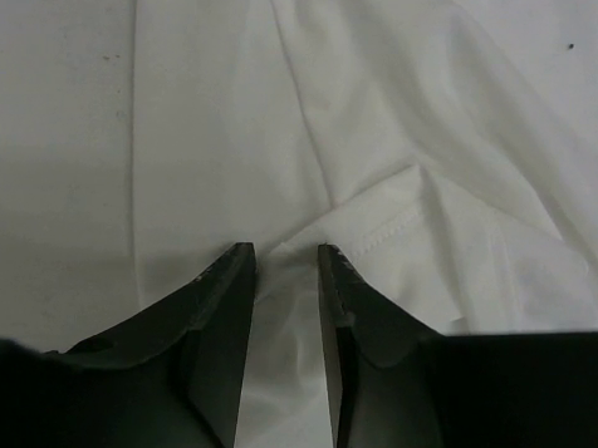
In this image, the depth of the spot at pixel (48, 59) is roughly 135 mm.
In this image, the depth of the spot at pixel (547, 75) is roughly 166 mm.
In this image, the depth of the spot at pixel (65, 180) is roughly 141 mm.
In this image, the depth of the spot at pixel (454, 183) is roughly 163 mm.
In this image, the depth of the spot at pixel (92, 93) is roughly 139 mm.
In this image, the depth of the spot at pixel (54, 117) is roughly 138 mm.
